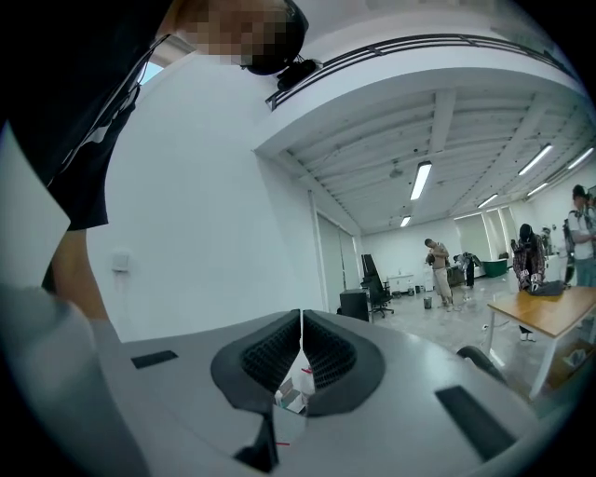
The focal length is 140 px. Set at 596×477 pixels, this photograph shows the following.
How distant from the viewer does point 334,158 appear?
5.785 feet

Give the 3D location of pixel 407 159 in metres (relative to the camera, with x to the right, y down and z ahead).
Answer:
(1.611, -1.244, 1.658)

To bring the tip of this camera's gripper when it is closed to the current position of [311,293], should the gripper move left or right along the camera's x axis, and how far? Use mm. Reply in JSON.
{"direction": "right", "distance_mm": 127}

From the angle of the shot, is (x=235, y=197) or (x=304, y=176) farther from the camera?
(x=304, y=176)

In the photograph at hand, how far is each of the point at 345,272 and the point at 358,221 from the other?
5.713 feet

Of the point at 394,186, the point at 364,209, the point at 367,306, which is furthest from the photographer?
the point at 364,209

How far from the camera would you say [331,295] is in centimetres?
269.2

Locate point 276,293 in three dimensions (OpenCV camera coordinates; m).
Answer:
(-0.226, 0.457, 1.181)

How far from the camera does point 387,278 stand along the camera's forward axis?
4543 mm

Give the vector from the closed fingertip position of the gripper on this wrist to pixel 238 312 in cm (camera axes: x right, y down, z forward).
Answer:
(-41.9, 43.0, 73.6)

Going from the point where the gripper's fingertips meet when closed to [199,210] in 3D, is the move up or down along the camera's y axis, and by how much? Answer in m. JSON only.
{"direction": "up", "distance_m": 0.246}

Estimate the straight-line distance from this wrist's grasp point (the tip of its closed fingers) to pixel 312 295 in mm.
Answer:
1697

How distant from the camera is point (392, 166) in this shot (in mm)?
1868

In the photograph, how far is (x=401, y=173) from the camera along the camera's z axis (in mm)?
1518

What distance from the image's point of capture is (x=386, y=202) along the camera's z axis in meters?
3.12

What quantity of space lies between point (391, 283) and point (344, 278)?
2435mm

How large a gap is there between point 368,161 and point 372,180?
1.812 feet

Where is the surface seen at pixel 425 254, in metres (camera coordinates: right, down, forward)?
(4.384, 0.483, 4.022)

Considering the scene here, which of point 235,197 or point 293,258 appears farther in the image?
point 293,258

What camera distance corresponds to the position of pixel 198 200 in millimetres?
747

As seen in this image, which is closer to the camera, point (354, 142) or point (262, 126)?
point (262, 126)

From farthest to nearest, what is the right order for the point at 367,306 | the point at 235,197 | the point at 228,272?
the point at 367,306, the point at 235,197, the point at 228,272

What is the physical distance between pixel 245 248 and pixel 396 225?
5181mm

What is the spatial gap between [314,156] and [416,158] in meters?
1.47

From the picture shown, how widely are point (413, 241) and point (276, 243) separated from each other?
5.16 m

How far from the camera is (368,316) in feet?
5.73

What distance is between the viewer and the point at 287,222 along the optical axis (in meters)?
1.52
